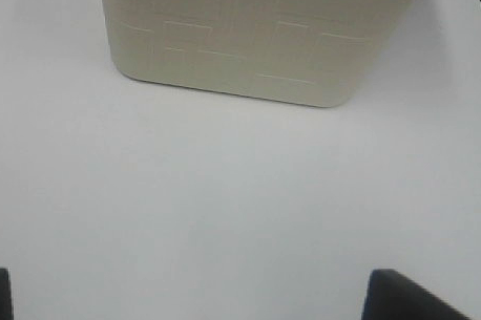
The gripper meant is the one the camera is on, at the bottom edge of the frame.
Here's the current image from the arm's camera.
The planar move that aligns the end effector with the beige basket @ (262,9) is 5.7 cm to the right and 4.5 cm up.
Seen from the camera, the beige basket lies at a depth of 36.7 cm.
